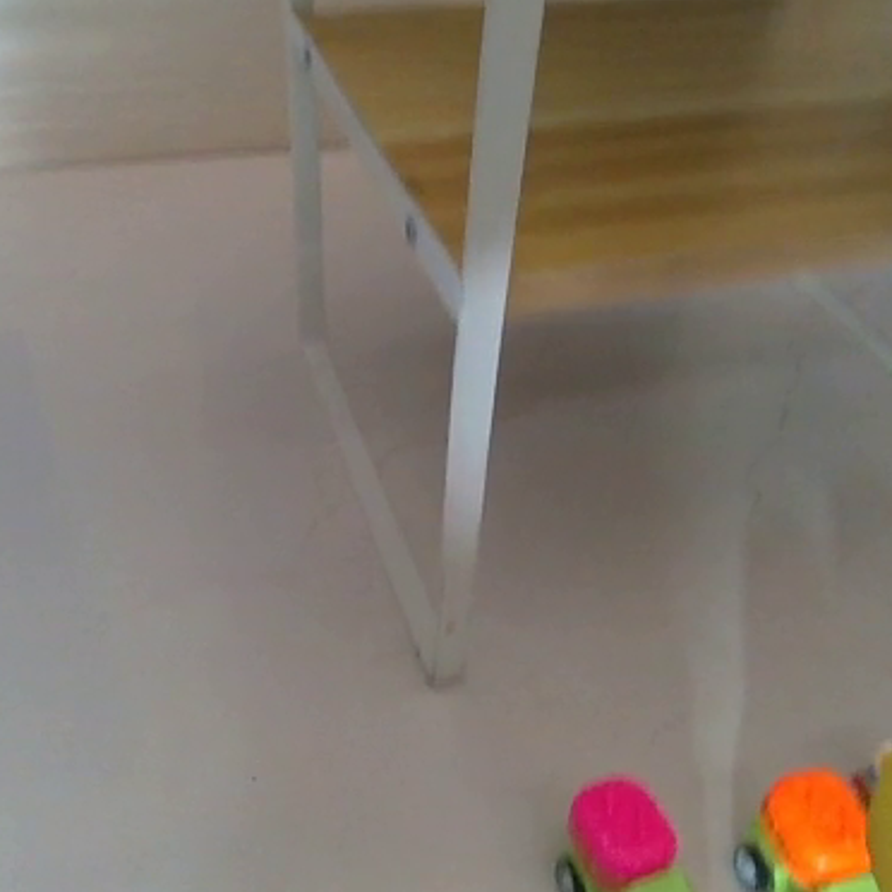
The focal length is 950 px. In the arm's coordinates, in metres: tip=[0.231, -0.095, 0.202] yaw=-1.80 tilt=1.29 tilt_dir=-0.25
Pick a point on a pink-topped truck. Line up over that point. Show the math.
Pink-topped truck: pixel (634, 890)
Where the gripper would land: below the image
Error right in the image ≈ 0.073 m
Error up in the image ≈ 0.062 m
Image right, in the arm's axes = (cos(yaw), sin(yaw)) = (cos(-1.80), sin(-1.80)) = (-0.227, -0.974)
Image up, in the arm's axes = (-sin(yaw), cos(yaw)) = (0.974, -0.227)
Move = error right × image right + error up × image up = 0.073 × (-0.227, -0.974) + 0.062 × (0.974, -0.227) = (0.044, -0.085) m
New position = tip + move = (0.231, -0.095) + (0.044, -0.085) = (0.275, -0.180) m
Distance to move = √(0.044² + (-0.085)²) = 0.096 m
Lined up before the move (within 0.02 m)? 0.096 ≥ 0.02, so no
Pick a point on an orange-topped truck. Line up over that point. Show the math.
Orange-topped truck: pixel (818, 878)
Where the gripper would land: below the image
Error right in the image ≈ 0.124 m
Error up in the image ≈ 0.066 m
Image right, in the arm's axes = (cos(yaw), sin(yaw)) = (cos(-1.80), sin(-1.80)) = (-0.227, -0.974)
Image up, in the arm's axes = (-sin(yaw), cos(yaw)) = (0.974, -0.227)
Move = error right × image right + error up × image up = 0.124 × (-0.227, -0.974) + 0.066 × (0.974, -0.227) = (0.036, -0.136) m
New position = tip + move = (0.231, -0.095) + (0.036, -0.136) = (0.267, -0.231) m
Distance to move = √(0.036² + (-0.136)²) = 0.141 m
Lined up before the move (within 0.02 m)? 0.141 ≥ 0.02, so no
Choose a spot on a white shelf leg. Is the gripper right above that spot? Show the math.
White shelf leg: pixel (490, 236)
Where the gripper would land: below the image
Error right in the image ≈ 0.024 m
Error up in the image ≈ 0.147 m
Image right, in the arm's axes = (cos(yaw), sin(yaw)) = (cos(-1.80), sin(-1.80)) = (-0.227, -0.974)
Image up, in the arm's axes = (-sin(yaw), cos(yaw)) = (0.974, -0.227)
Move = error right × image right + error up × image up = 0.024 × (-0.227, -0.974) + 0.147 × (0.974, -0.227) = (0.138, -0.057) m
New position = tip + move = (0.231, -0.095) + (0.138, -0.057) = (0.369, -0.152) m
Distance to move = √(0.138² + (-0.057)²) = 0.149 m
Lined up (within 0.02 m)? 0.149 ≥ 0.02, so no
